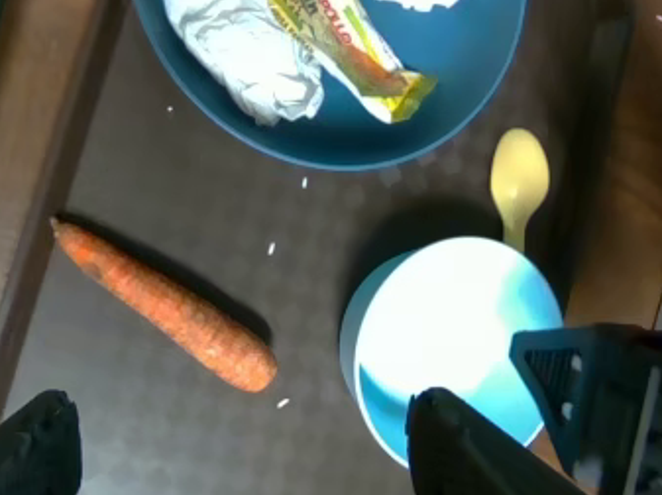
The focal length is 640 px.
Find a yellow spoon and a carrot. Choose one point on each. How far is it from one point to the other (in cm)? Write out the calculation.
Yellow spoon: at (519, 164), depth ≈ 37.3 cm
Carrot: at (197, 325), depth ≈ 30.4 cm
Offset in the image plane ≈ 20.1 cm
Depth offset = 37.3 − 30.4 = 6.9 cm
Total distance = √(offset in the image plane² + depth offset²) = √(20.1² + 6.9²) = 21.3 cm
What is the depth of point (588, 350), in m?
0.259
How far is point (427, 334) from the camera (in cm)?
34.8
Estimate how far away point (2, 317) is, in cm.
30.2
